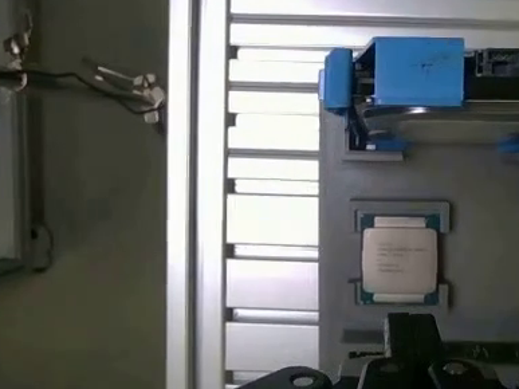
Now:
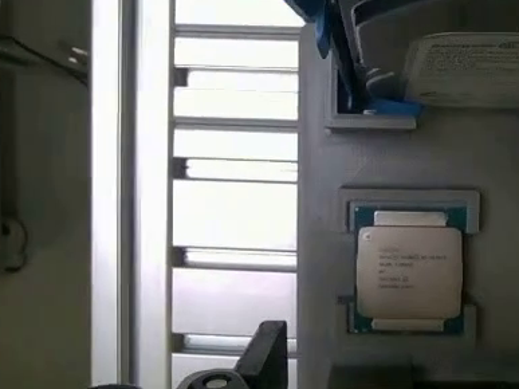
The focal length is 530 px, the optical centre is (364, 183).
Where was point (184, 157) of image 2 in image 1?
[234, 178]
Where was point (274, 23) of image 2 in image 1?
[301, 80]
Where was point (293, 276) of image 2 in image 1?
[315, 265]
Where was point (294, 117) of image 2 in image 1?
[316, 148]
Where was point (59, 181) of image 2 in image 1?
[84, 190]
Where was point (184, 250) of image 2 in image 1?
[234, 246]
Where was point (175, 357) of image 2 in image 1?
[228, 326]
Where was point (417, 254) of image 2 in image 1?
[405, 247]
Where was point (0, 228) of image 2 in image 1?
[30, 233]
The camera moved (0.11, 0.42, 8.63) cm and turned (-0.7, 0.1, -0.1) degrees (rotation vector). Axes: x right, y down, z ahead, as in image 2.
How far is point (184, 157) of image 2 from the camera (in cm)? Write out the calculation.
In image 1: (234, 178)
Lens distortion: small
Corrected for the turn = (234, 178) rotated by (0.7, -0.1, 0.1) degrees = (233, 171)
Disparity in x = 233 - 184 = 49 px
Pixels from centre = 233 - 364 = -131 px
Depth = (focal length * move right - pixels from centre * move ahead) / disparity = (530 * 0.11 - (-131) * 8.63) / 49 = (58.3 - (-1130.53)) / 49 = 1188.83 / 49 = 24.3 cm
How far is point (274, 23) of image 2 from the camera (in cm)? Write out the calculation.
In image 1: (301, 80)
Lens distortion: small
Corrected for the turn = (301, 80) rotated by (0.7, -0.1, 0.1) degrees = (300, 73)
Disparity in y = 73 - 23 = 50 px
Pixels from centre = 73 - 183 = -110 px
Depth = (focal length * move down - pixels from centre * move ahead) / disparity = (530 * 0.42 - (-110) * 8.63) / 50 = (222.6 - (-949.3)) / 50 = 1171.9 / 50 = 23.4 cm
